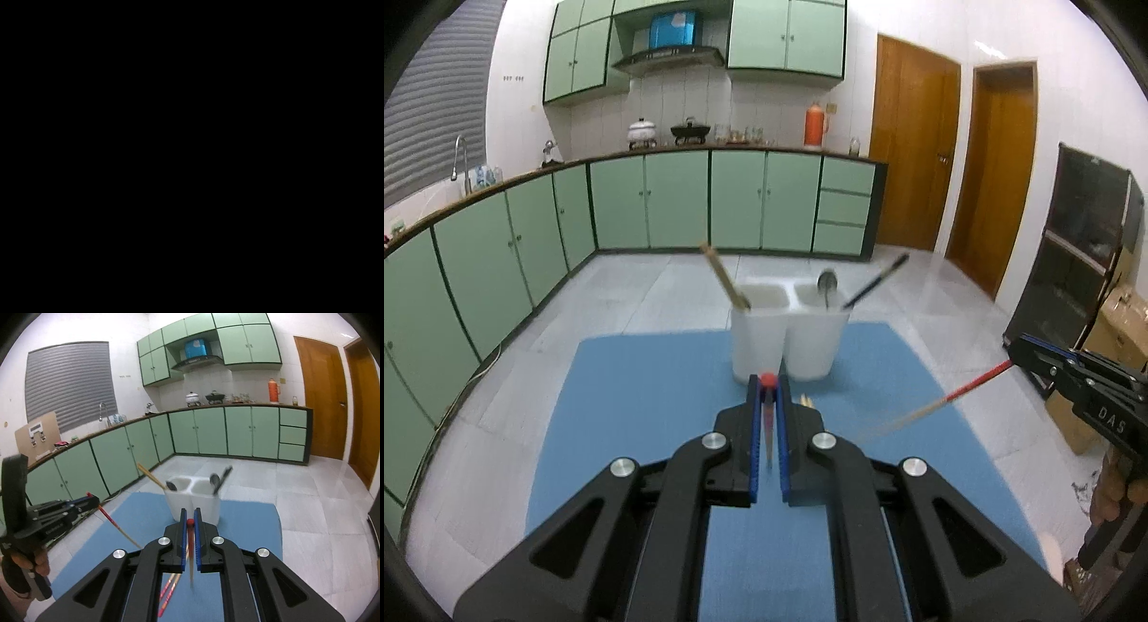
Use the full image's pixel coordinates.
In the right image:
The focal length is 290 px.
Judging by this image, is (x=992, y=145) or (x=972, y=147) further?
(x=972, y=147)

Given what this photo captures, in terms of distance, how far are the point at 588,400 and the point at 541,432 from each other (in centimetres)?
76.1

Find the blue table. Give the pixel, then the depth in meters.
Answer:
(652,407), 0.344 meters

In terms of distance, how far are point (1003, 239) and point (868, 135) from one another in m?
1.439

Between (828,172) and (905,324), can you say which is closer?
(905,324)

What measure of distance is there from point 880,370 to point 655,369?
341 millimetres

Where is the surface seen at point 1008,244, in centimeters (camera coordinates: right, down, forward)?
(192.2, -56.1, 171.8)

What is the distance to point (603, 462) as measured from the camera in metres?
0.266

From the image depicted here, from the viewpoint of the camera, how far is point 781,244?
205.5 cm

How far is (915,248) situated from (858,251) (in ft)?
3.197

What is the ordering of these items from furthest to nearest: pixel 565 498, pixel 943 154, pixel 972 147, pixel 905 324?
1. pixel 943 154
2. pixel 972 147
3. pixel 905 324
4. pixel 565 498

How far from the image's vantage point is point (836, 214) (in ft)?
6.315

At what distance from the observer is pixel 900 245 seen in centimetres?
262.0

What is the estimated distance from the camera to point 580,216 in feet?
5.585

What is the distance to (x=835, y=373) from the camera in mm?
423

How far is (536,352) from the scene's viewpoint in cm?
107.3

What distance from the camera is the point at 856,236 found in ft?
6.607

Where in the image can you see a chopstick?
(767,380)

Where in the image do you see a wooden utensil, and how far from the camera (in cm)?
[723,280], 28.5 cm

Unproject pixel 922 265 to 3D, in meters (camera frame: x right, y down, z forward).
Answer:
(1.331, -0.422, 2.264)

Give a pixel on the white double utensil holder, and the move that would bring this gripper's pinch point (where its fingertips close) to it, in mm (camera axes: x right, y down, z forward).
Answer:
(785, 345), offset (23, 6, 250)

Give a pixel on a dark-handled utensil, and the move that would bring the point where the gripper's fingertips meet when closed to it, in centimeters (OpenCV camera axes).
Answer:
(876,282), offset (12.4, -7.0, 18.8)

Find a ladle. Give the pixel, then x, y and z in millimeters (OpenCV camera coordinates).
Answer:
[827, 282], at (80, -41, 386)
